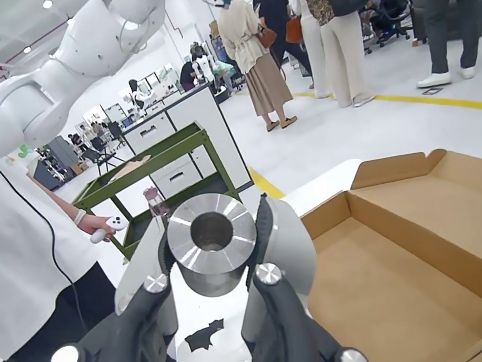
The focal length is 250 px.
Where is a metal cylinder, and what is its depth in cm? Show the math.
Position in the image: (210, 231)
Endpoints: (176, 260), (254, 224)
Span in pixels = sqrt((254 - 176)^2 + (260 - 224)^2) = 86 px
True span ≈ 3.8 cm
Depth = focal length * true span / span in pixels = 250 * 3.8 / 86 = 11.0 cm
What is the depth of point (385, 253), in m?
0.414
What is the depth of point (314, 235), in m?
0.513
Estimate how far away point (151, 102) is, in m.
5.560
